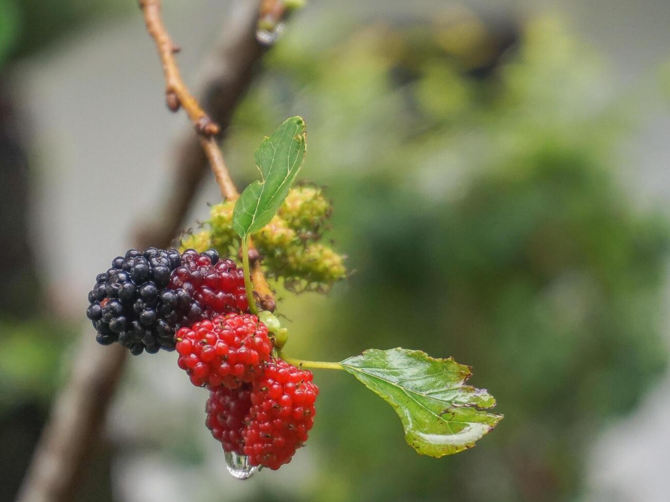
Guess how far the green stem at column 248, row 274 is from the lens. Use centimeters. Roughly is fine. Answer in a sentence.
The green stem at column 248, row 274 appears at a camera distance of 22cm.
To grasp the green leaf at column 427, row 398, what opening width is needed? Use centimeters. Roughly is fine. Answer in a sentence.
The green leaf at column 427, row 398 has a width of 2cm.
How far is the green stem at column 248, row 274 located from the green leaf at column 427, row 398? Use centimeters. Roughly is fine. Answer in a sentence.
The segment joining the green stem at column 248, row 274 and the green leaf at column 427, row 398 has a length of 4cm.
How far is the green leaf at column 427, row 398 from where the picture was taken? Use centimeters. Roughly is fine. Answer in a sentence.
From where the picture was taken, the green leaf at column 427, row 398 is about 22cm away.
